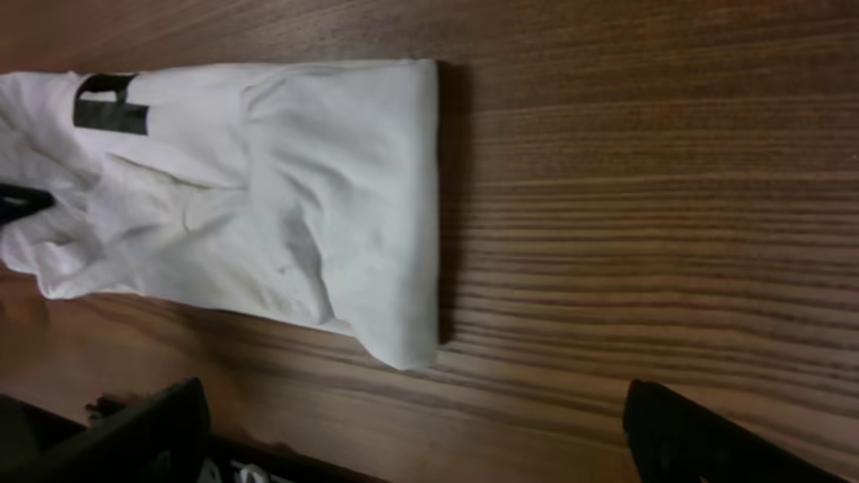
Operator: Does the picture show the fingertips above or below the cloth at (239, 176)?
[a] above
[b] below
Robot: b
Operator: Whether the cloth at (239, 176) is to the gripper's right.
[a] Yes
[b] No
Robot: b
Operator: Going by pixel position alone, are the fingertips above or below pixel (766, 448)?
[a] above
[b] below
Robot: a
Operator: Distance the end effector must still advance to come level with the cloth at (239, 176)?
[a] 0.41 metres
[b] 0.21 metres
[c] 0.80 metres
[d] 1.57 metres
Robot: b
